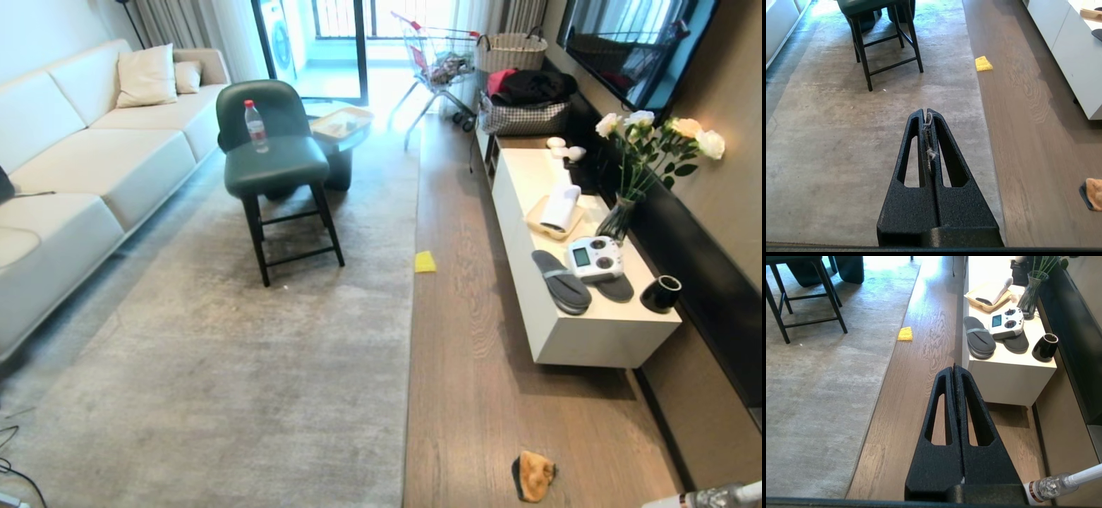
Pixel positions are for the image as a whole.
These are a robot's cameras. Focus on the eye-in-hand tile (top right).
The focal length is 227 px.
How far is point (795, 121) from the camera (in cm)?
153.9
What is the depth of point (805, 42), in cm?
216.3
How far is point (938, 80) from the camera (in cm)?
160.2
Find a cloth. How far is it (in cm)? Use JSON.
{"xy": [1097, 194], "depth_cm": 97.9}
